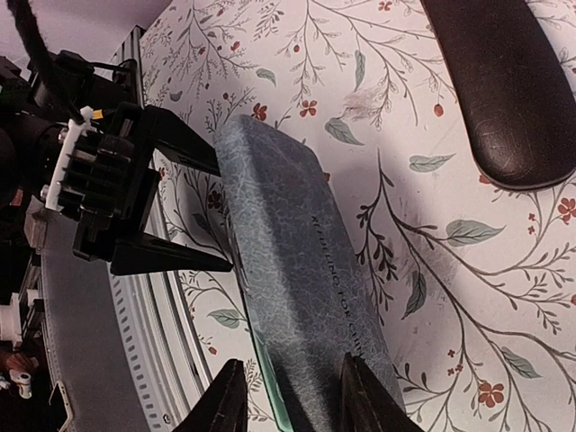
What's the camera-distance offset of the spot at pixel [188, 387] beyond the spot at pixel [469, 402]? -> about 10.7 cm
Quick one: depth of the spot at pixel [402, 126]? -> about 17.0 cm
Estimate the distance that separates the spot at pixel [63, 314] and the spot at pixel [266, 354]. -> about 52.5 cm
